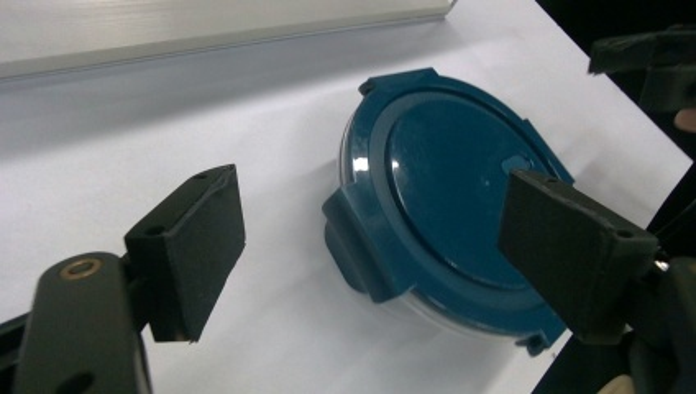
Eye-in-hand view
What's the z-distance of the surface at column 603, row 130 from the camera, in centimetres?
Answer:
approx. 41.9 cm
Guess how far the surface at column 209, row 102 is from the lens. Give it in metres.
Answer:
approx. 0.221 m
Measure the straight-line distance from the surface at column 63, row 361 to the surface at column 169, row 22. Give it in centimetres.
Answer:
approx. 23.0 cm
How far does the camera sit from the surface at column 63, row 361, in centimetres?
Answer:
approx. 4.7 cm
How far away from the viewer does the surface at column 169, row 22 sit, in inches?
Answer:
approx. 8.7 in
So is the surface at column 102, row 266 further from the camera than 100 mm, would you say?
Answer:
no
